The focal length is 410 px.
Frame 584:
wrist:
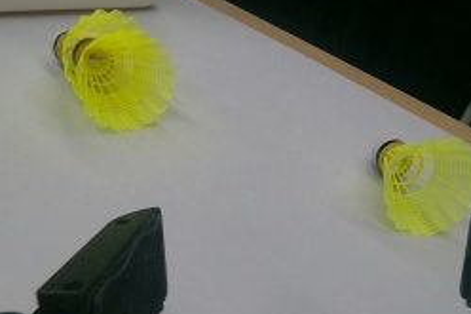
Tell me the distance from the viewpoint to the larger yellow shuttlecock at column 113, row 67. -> It's about 11 inches away.
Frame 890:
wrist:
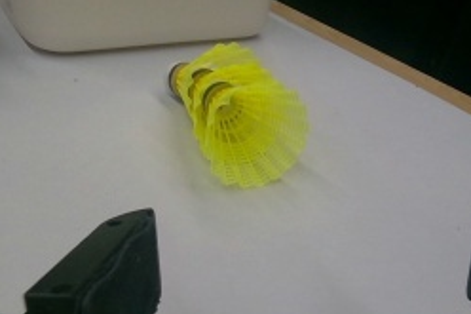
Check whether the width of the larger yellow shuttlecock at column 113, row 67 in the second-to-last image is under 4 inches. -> Yes.
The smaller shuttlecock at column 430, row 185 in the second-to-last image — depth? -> 11 inches.
